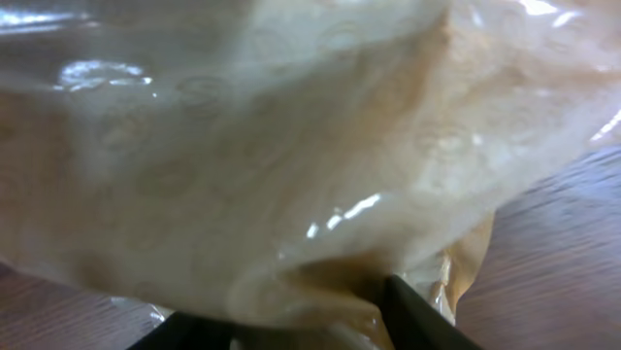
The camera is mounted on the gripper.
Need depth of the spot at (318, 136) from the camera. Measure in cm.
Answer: It's roughly 7.8 cm from the lens.
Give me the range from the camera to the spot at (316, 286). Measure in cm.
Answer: I'd say 9.4 cm.
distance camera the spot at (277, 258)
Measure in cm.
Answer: Estimated at 9.0 cm.
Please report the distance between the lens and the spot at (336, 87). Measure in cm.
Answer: It's 7.4 cm away.
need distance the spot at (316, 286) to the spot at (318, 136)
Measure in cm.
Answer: Just about 4.6 cm.
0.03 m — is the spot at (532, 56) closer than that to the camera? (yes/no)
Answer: no
